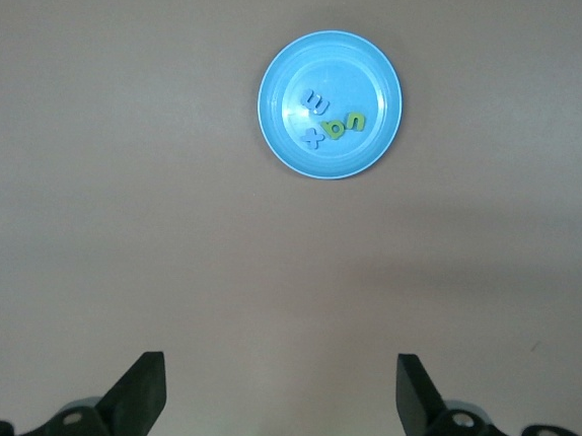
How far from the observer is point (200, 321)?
64.8cm

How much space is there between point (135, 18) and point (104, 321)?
18.92 inches

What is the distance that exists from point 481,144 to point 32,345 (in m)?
0.804

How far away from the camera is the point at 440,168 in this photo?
22.31 inches

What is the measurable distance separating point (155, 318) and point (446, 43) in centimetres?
61.3

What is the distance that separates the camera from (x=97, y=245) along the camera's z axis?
2.118 feet

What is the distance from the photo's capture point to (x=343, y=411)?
25.46 inches

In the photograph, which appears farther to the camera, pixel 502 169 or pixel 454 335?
pixel 454 335

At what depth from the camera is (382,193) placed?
581 millimetres

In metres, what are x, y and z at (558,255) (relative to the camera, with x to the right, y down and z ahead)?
(0.399, 0.055, 0.567)

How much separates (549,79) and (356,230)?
1.112 feet

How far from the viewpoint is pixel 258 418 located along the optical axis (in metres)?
0.666

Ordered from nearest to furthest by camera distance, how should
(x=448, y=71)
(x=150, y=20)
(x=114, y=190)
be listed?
1. (x=448, y=71)
2. (x=150, y=20)
3. (x=114, y=190)

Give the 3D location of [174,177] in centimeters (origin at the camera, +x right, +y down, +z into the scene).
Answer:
(-17.8, -6.1, 61.2)

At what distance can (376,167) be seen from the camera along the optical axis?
576 millimetres

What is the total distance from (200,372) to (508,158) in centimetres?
59.2

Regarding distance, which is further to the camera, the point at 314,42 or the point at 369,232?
the point at 369,232

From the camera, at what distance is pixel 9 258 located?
26.25 inches

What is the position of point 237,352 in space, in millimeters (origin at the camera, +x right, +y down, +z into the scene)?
(-88, 223, 650)

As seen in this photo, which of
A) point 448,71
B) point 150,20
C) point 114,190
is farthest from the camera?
point 114,190

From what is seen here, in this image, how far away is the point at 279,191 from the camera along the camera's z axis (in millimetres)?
598

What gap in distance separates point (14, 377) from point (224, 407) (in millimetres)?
381
